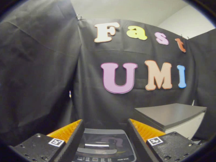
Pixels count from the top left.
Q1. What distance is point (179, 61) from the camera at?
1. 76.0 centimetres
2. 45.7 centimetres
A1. 1.

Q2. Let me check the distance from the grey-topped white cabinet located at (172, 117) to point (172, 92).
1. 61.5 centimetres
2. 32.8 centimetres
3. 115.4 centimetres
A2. 1.

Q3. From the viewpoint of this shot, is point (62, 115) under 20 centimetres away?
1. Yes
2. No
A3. 2.

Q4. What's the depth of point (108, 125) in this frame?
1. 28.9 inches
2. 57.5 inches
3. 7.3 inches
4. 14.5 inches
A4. 1.

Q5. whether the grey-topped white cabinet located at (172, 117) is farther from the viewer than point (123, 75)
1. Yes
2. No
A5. 2.

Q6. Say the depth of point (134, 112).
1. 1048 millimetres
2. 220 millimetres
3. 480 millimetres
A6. 3.

